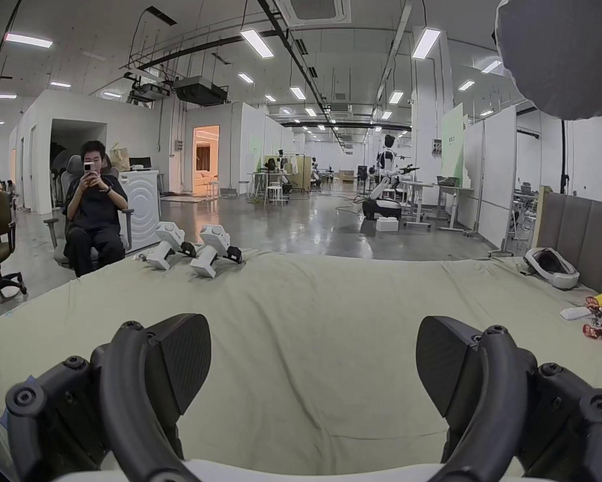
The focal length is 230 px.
In this image, the depth of pixel <270, 342> is roughly 48 cm.
Depth-wise, of pixel <289, 197> and pixel <441, 278>, the nearer is pixel <441, 278>.
Pixel <169, 73> is at a depth of 515 cm.
The distance between the camera and pixel <451, 120> comes out to 326 cm.
